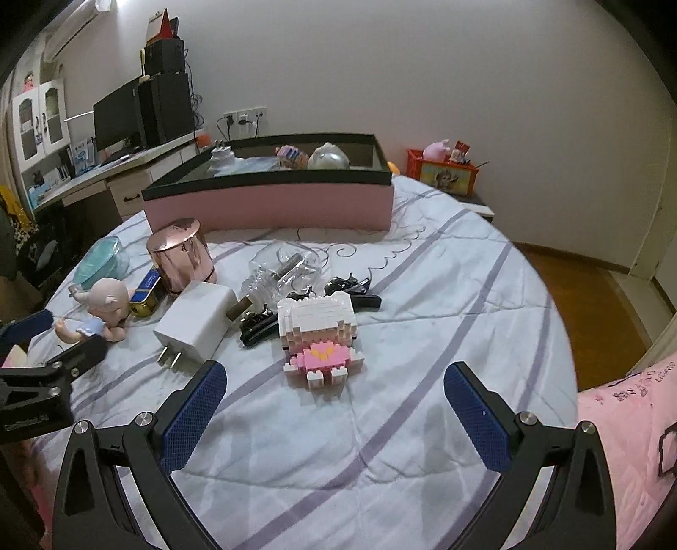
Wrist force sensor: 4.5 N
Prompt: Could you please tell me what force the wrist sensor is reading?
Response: The wrist force sensor is reading 4.5 N.

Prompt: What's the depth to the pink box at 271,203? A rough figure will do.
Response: 9 inches

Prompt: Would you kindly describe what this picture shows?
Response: A gripper's open jaws face a round table covered with a striped white cloth, holding an assortment of small items and a large open box, with a desk and cabinet in the room behind.

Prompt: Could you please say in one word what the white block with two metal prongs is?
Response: Charger

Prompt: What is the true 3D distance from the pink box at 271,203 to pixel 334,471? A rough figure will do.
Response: 9 inches

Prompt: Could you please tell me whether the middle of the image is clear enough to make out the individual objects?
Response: Yes, the objects in the middle are clear enough to make out individually.

